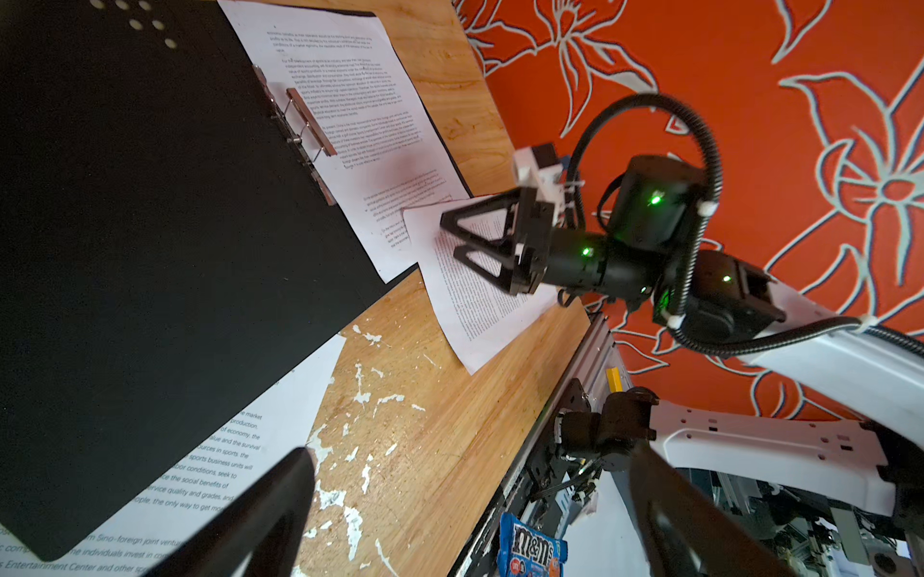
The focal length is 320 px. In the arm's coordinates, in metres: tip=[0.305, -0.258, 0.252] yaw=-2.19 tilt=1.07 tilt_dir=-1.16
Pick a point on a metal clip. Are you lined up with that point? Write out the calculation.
Metal clip: pixel (309, 125)
Where the gripper would land if lowered vertically: (258, 438)
Gap right in the picture ≈ -0.017 m (measured in the arm's xy plane; from this camera angle, the point appears right of the landing spot)
Gap up in the picture ≈ 0.267 m
Picture right, in the arm's axes = (cos(yaw), sin(yaw)) = (cos(-2.19), sin(-2.19)) = (-0.580, -0.814)
Picture up, in the arm's axes = (-sin(yaw), cos(yaw)) = (0.814, -0.580)
Move = gap right * picture right + gap up * picture up = -0.017 * (-0.580, -0.814) + 0.267 * (0.814, -0.580) = (0.227, -0.141) m
Target = tip + move = (0.305, -0.258) + (0.227, -0.141) = (0.532, -0.399) m
Distance to move = sqrt(0.227^2 + (-0.141)^2) = 0.267 m
Lined up (within 0.02 m)? 0.267 >= 0.02, so no
